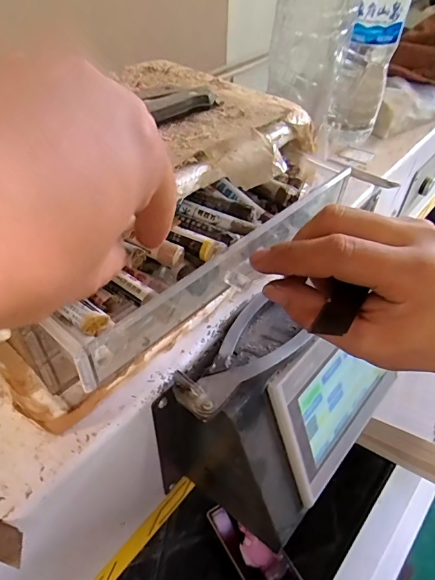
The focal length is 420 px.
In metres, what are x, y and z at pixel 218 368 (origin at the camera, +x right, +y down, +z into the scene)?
(0.000, 0.058, 0.302)

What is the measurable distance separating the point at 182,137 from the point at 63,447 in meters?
0.210

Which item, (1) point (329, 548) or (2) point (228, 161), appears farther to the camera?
(1) point (329, 548)

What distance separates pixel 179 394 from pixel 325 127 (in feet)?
1.390

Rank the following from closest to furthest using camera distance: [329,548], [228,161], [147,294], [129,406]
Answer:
[147,294] < [228,161] < [129,406] < [329,548]

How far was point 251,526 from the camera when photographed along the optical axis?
38.6cm

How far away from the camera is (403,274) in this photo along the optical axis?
211 mm

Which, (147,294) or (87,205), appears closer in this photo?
(87,205)

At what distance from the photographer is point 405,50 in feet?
2.047

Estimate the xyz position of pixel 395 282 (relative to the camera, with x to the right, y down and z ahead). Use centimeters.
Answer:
(8.7, -0.3, 21.3)

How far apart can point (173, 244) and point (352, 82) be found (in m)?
0.403

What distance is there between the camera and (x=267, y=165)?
0.860 ft

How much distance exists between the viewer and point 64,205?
0.368 ft

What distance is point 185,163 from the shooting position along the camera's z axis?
0.807 ft

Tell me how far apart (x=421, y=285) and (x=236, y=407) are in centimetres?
14.8

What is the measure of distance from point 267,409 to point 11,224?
26.1cm

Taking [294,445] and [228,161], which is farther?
[294,445]

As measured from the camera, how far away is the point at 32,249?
0.343ft

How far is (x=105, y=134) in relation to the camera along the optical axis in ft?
0.410

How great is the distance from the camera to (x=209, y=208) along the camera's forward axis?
263 mm

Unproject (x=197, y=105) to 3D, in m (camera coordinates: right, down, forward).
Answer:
(-0.014, -0.122, 0.289)

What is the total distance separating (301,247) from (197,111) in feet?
0.439

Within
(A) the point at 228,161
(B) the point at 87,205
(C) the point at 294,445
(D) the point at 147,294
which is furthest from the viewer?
(C) the point at 294,445
